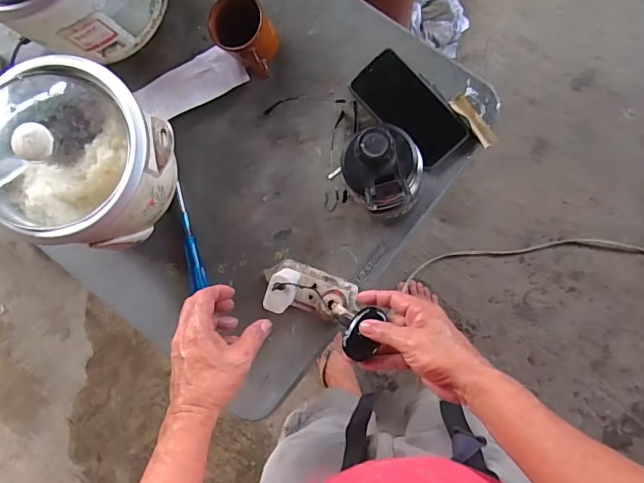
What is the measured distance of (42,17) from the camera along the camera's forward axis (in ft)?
1.910

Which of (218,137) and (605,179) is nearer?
(218,137)

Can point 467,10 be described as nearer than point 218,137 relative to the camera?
No

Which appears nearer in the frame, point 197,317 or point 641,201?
point 197,317

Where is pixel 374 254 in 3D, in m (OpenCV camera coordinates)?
(0.076, 0.019, 0.678)

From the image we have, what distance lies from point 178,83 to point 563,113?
1.220 meters

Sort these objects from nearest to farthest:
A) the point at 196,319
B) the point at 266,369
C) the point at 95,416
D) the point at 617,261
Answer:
1. the point at 196,319
2. the point at 266,369
3. the point at 617,261
4. the point at 95,416

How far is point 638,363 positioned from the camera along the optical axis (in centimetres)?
135.9

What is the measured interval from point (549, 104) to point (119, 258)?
4.375 ft

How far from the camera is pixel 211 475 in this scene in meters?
1.472

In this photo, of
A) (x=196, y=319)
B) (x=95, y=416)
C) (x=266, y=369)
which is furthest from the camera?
(x=95, y=416)

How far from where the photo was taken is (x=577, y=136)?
1.452 m

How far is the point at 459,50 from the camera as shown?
4.740 ft

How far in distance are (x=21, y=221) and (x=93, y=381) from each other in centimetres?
117.0

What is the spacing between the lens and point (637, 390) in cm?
135.6

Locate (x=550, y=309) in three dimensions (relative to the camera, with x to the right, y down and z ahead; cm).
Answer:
(67.0, 19.8, 136.5)

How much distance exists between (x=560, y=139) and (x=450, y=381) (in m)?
1.261

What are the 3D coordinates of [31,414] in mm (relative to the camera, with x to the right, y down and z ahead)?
(-1014, 601, 1606)

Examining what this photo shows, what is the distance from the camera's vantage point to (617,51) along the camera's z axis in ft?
4.655

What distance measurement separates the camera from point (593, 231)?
136.7cm

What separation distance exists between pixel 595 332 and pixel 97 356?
1558mm

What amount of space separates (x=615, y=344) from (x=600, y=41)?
0.909 meters

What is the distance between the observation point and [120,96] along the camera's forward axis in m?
0.555
